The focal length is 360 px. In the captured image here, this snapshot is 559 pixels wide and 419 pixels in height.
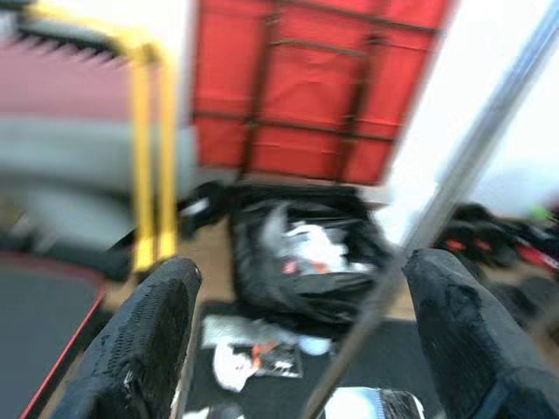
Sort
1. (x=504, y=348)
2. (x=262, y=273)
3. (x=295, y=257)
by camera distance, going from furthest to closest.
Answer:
(x=295, y=257) > (x=262, y=273) > (x=504, y=348)

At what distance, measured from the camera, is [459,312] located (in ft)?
0.241

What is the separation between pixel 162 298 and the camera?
0.076 m

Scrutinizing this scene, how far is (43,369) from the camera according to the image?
0.400m

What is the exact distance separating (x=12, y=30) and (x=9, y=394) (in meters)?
1.050

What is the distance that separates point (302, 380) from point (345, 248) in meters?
0.396

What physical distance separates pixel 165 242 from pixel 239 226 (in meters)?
0.336

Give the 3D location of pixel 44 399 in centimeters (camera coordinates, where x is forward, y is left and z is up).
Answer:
(38.6, 26.8, -21.6)

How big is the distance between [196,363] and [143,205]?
0.496m

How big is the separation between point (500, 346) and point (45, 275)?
1.938 ft

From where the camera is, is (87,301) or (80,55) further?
(80,55)

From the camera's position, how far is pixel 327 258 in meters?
1.053

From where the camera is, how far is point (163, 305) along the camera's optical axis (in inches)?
2.98

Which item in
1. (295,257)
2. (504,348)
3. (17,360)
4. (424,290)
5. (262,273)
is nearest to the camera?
(504,348)

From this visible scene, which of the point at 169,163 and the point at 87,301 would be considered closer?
the point at 87,301

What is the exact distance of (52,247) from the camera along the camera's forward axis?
1.779ft

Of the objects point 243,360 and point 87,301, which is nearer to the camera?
point 87,301

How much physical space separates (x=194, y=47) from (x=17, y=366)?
3.292ft

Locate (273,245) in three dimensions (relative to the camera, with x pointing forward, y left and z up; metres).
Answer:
(1.044, 0.033, -0.118)

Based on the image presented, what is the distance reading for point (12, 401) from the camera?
1.214 ft

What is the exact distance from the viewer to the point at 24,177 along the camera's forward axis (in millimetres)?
942

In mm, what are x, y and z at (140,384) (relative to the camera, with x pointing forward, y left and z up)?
(62, 26, -32)

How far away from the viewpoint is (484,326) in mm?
67
